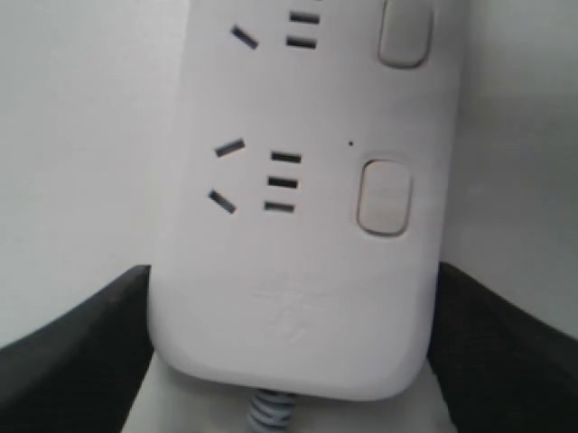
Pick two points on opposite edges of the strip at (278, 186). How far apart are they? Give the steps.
True size ≈ 6.7 cm
Edge pixels: (178, 175), (444, 205)
Size in pixels = sqrt((444 - 178)^2 + (205 - 175)^2) = 268 px
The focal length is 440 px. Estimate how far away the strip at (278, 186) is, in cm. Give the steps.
Depth = focal length * true size / size in pixels = 440 * 6.7 / 268 = 11.0 cm
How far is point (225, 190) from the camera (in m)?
0.11
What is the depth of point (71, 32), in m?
0.15
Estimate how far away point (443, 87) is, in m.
0.11
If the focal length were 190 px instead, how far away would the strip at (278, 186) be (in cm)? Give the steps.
Depth = focal length * true size / size in pixels = 190 * 6.7 / 268 = 4.8 cm
